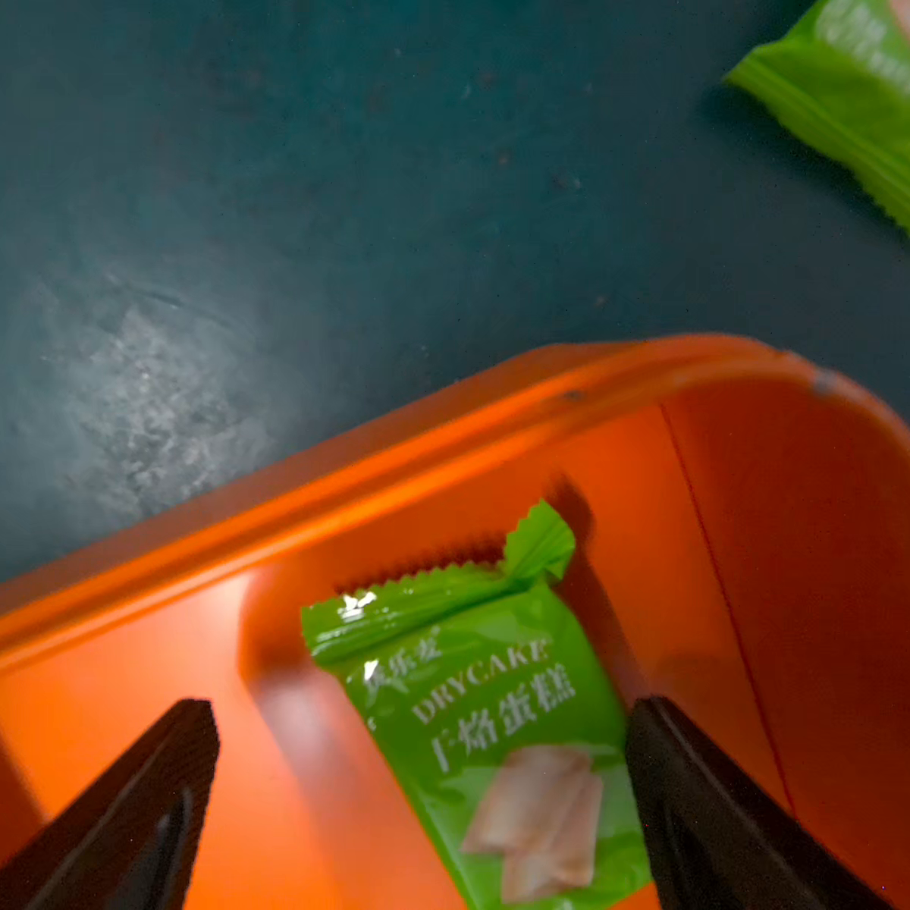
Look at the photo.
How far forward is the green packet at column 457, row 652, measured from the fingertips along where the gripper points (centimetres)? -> 0.8 cm
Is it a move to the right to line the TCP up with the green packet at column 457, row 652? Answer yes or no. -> yes
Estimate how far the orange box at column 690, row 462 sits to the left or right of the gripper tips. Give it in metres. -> right 0.060 m
